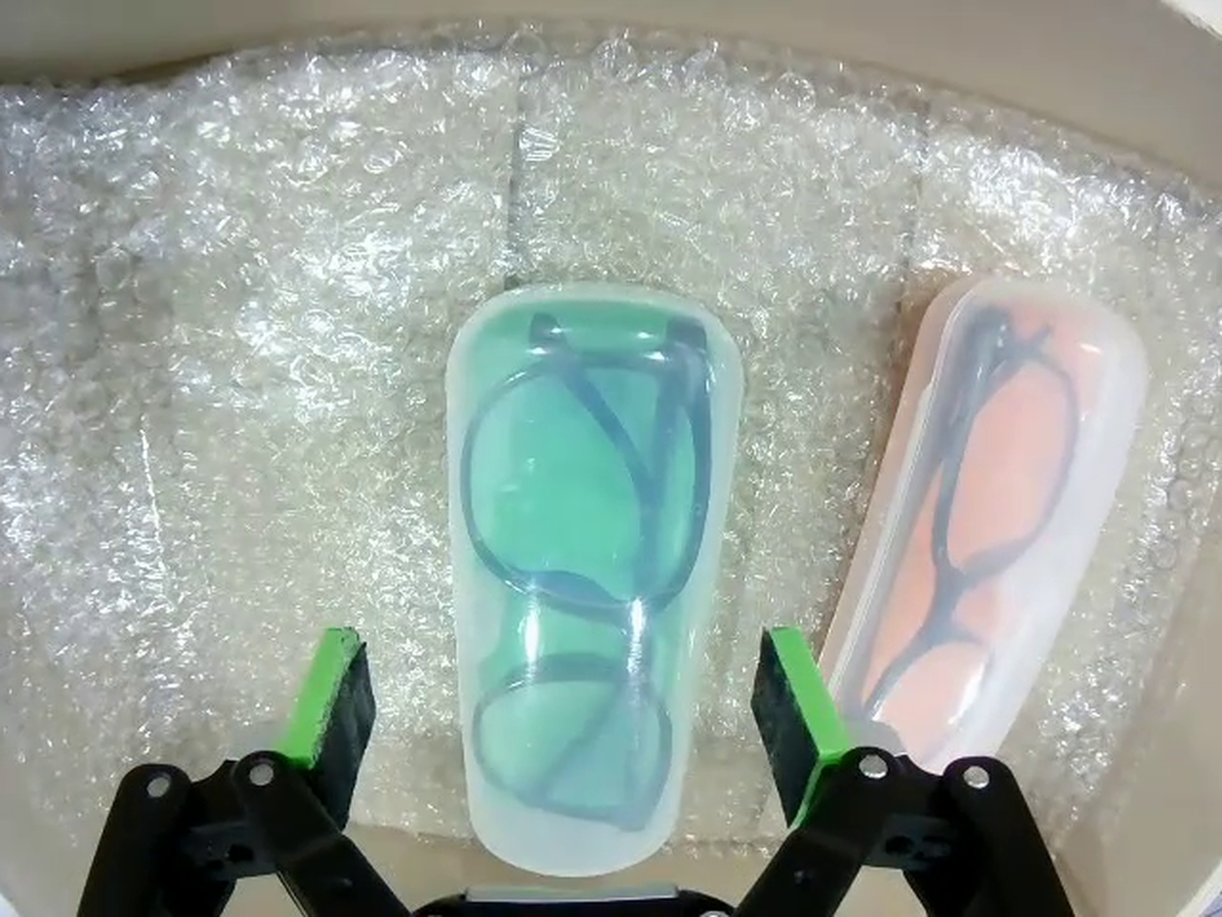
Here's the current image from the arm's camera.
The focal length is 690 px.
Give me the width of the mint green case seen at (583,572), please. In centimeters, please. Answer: About 6.3cm.
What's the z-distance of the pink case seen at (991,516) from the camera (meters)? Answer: About 0.152m.
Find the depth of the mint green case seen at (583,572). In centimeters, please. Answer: About 14.8cm.
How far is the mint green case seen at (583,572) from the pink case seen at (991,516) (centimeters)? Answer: About 10.0cm.
